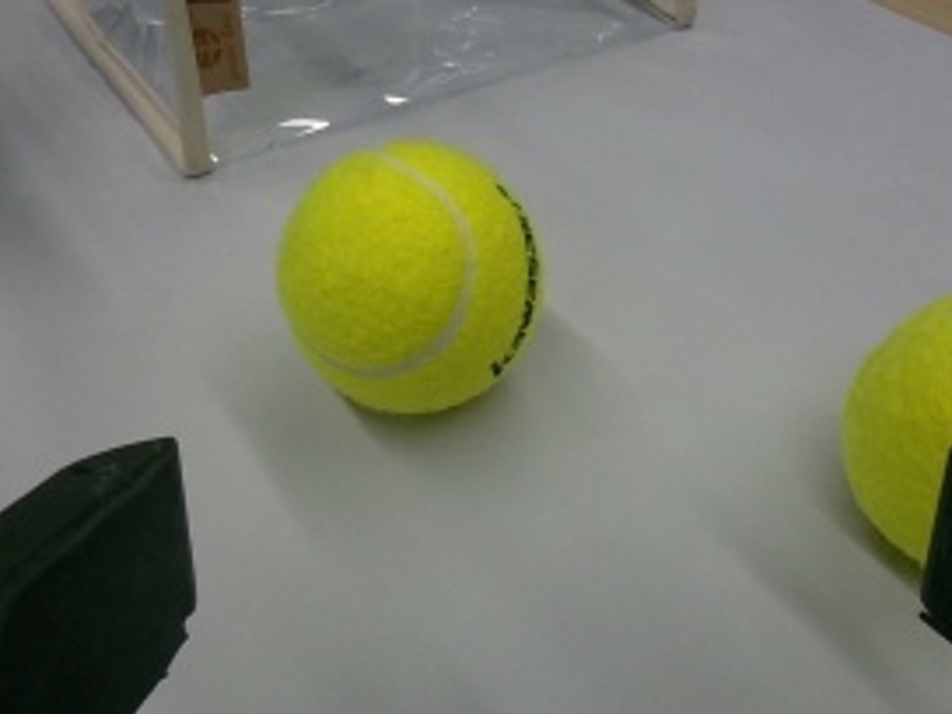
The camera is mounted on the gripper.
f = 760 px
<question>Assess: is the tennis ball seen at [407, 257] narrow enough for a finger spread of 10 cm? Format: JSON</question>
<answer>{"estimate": true}</answer>
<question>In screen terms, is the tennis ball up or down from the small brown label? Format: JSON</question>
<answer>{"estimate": "down"}</answer>
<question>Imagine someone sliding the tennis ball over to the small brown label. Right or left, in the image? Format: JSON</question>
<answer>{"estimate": "left"}</answer>
